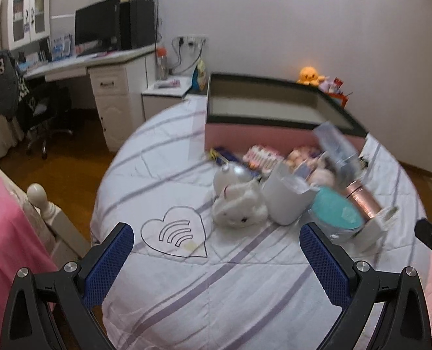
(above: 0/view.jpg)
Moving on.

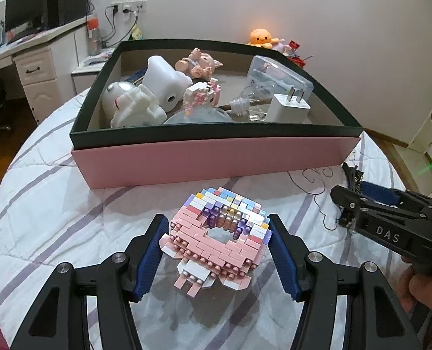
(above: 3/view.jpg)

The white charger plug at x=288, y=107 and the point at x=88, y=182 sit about 19.6cm from each other.
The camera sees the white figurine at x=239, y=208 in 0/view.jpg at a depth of 18.1cm.
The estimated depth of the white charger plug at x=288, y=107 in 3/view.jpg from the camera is 18.8cm.
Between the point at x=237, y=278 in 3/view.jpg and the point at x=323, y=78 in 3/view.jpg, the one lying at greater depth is the point at x=323, y=78 in 3/view.jpg.
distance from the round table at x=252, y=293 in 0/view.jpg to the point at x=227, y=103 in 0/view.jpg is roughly 37.2cm
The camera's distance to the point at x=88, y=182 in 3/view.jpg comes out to 13.0cm.
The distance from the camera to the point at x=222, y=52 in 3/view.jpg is 29.6cm.
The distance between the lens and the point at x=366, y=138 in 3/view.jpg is 26.3cm.
